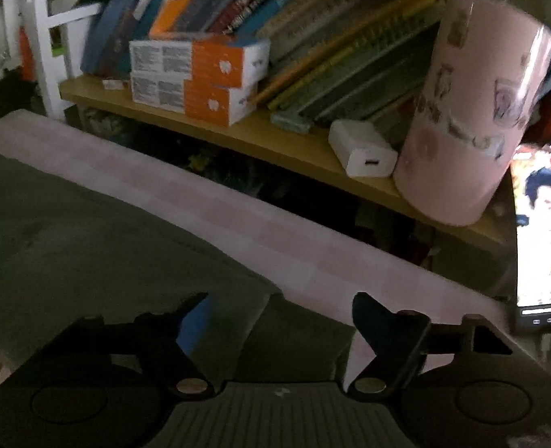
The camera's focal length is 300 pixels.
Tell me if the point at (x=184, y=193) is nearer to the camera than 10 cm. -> No
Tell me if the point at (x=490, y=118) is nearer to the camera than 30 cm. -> Yes
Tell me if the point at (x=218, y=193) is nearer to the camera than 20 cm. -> No
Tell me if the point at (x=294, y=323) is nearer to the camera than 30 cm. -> Yes
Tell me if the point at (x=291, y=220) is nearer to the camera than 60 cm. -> Yes
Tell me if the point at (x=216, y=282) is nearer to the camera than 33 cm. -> Yes
